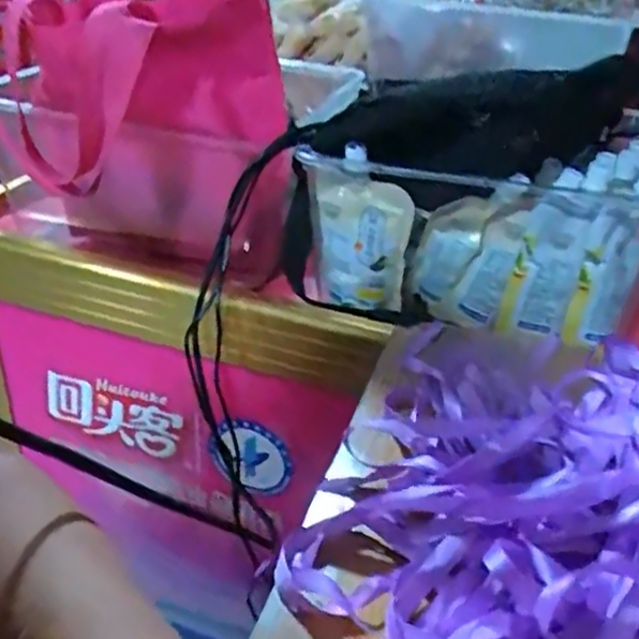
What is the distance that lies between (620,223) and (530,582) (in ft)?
1.09

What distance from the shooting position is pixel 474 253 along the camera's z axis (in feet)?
1.91

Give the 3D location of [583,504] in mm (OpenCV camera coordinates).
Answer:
(122, 85, 329)

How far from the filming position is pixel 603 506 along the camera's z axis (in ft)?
1.08

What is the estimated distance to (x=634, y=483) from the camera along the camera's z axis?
335 mm

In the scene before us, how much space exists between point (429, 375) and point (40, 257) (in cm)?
41.1

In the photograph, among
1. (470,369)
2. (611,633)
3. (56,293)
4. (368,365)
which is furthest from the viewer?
(56,293)

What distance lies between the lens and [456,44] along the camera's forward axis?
0.79 meters

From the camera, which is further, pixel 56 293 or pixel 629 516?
pixel 56 293

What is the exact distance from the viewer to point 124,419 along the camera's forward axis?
0.75m

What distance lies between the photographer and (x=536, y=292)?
57.7 cm

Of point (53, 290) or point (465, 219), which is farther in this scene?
point (53, 290)

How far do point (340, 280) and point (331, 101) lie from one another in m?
0.33

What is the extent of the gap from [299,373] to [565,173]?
0.866 feet

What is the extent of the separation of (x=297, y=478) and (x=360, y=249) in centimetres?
23.4

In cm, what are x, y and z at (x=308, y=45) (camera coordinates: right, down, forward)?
(-1.4, -34.1, 90.7)

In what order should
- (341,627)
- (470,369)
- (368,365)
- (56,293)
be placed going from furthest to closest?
1. (56,293)
2. (368,365)
3. (470,369)
4. (341,627)

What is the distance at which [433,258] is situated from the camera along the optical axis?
616 millimetres

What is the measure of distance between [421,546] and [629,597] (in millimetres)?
92

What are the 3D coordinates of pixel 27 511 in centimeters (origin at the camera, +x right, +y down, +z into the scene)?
(-11.3, 7.5, 28.1)

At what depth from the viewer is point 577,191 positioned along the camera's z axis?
20.66 inches

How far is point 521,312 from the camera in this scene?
0.59 m

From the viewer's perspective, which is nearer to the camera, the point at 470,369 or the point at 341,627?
the point at 341,627
